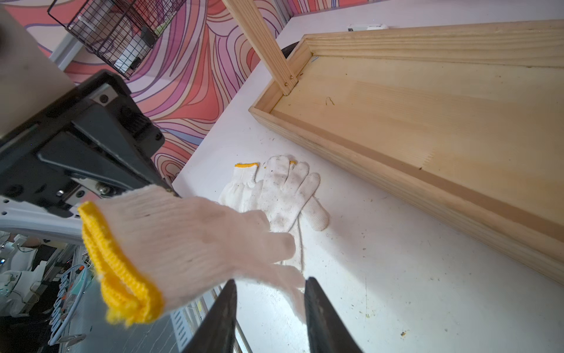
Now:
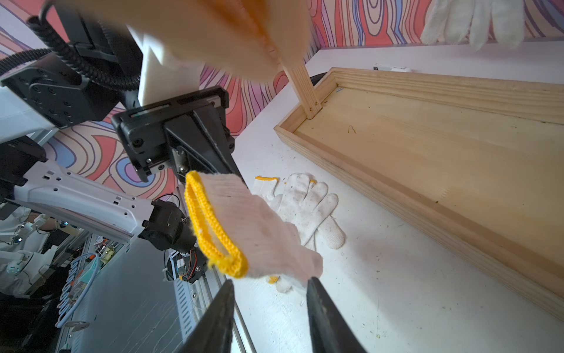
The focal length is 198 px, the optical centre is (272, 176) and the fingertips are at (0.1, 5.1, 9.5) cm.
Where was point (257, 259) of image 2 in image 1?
[186, 280]
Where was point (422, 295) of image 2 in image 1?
[410, 268]
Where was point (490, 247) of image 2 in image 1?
[477, 212]
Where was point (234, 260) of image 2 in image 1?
[140, 303]
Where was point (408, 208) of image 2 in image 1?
[390, 180]
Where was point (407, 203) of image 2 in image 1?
[389, 174]
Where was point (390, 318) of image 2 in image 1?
[379, 296]
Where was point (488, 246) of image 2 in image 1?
[475, 211]
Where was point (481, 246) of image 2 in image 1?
[468, 212]
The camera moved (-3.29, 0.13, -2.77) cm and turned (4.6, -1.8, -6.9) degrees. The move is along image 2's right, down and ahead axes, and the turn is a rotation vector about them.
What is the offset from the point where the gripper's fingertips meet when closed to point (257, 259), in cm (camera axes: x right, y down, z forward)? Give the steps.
Match in image 1: (186, 280)
Lens distortion: small
Corrected for the turn = (186, 280) rotated by (-4.6, 1.8, 6.9) degrees = (177, 288)
Parallax in x = 177 - 257 = -80 px
Pixels from centre = 177 - 272 = -95 px
Depth = (focal length * move right - pixels from centre * move ahead) / parallax = (198 * (-3.29) - (-95) * (-2.77)) / (-80) = (-651.42 - 263.15) / (-80) = -914.57 / (-80) = 11.4 cm
Right of the camera ~ -0.9 cm
Down from the camera ~ 4.5 cm
From the fingertips = (right, down, depth) - fingertips = (-0.9, 4.5, 11.4) - (0.1, 5.1, 9.5) = (-1.0, -0.6, 1.9) cm
Between the fingers? no
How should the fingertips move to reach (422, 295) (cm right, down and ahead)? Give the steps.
Match in image 1: (410, 268)
Lens distortion: small, but non-square pixels can throw off triangulation
Estimated depth ~ 25.5 cm
Right of the camera ~ 19.4 cm
Down from the camera ~ 14.4 cm
From the fingertips = (right, down, depth) - fingertips = (19.4, 14.4, 25.5) - (0.1, 5.1, 9.5) = (19.3, 9.3, 16.0) cm
Between the fingers? no
